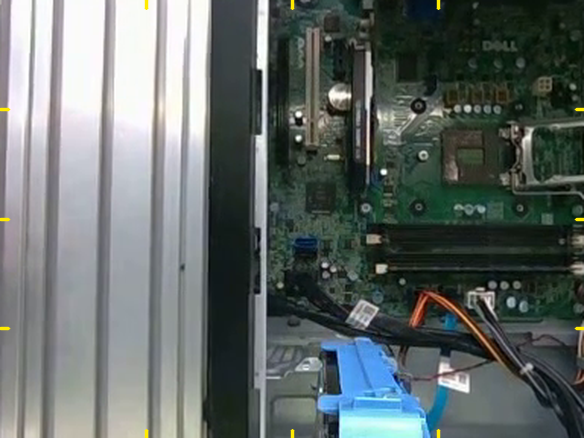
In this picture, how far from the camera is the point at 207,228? 28.6 centimeters.
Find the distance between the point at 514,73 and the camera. 44.4 centimeters.
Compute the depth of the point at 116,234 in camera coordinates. 46.5 centimeters.
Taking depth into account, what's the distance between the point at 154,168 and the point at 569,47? 32.5 centimeters.
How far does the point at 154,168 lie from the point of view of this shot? 46.9 centimeters.
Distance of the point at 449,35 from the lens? 44.9 centimeters.
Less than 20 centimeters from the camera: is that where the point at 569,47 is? No.
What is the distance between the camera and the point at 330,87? 44.4 centimeters.
